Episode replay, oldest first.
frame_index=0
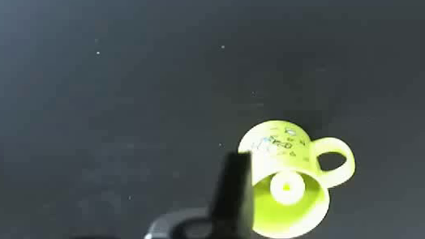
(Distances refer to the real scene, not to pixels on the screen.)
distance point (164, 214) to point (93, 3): 255mm
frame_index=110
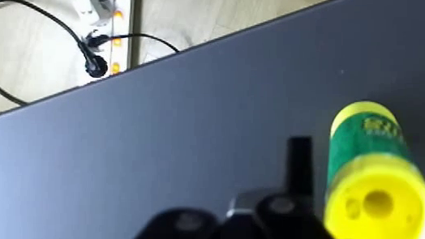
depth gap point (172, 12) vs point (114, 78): 892mm
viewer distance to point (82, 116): 299mm
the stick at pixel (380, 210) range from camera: 170mm
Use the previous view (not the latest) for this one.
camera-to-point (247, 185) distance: 139mm
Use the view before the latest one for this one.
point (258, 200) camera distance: 623mm
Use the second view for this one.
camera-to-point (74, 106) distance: 300mm
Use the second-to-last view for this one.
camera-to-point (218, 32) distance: 598mm
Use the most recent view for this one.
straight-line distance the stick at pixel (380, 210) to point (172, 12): 1053mm
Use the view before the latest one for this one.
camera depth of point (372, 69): 618mm
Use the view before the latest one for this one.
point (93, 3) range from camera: 584mm
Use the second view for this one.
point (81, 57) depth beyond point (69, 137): 914mm
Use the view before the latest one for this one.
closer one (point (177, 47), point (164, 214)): point (177, 47)
